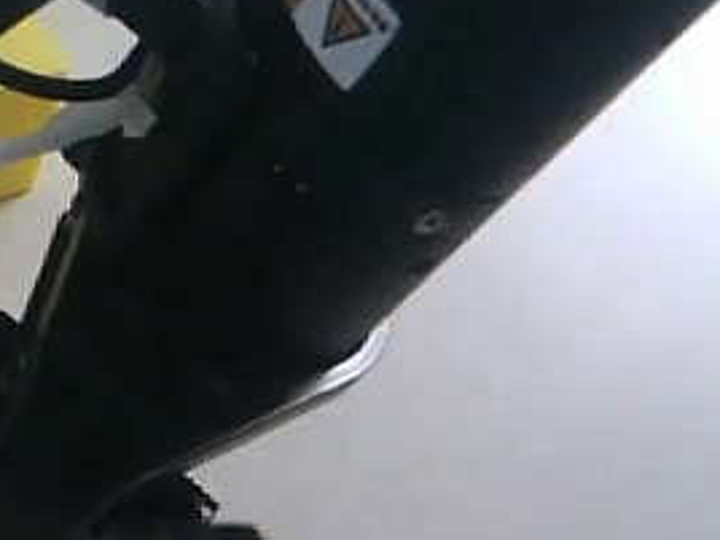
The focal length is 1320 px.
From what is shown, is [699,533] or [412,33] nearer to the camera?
[412,33]

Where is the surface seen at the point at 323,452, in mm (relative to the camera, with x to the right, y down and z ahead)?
(-11, 54, 392)

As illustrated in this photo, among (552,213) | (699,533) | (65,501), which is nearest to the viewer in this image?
(65,501)

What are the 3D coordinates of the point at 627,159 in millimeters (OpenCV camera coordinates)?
(96, -40, 501)

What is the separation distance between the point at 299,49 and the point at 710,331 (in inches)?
12.25

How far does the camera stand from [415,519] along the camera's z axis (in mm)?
392

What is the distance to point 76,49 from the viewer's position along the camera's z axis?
432mm

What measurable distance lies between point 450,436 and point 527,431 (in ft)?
0.09

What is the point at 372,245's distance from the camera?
205 mm

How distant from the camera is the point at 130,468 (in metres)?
0.24

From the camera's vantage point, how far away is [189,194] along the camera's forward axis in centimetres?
21.1

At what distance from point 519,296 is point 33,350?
0.770 ft

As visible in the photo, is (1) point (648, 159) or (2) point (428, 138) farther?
(1) point (648, 159)

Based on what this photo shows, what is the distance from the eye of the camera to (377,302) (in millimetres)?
219

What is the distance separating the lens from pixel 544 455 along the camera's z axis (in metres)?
0.42

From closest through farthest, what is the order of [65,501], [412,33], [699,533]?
[412,33], [65,501], [699,533]

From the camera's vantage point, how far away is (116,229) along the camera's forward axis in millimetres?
218

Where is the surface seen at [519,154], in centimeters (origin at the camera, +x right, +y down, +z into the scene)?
(2.3, -1.7, 19.4)

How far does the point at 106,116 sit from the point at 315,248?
0.141 ft

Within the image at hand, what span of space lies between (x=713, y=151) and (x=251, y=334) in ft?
1.10

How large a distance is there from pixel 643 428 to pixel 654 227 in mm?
83

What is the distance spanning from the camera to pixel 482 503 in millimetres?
403
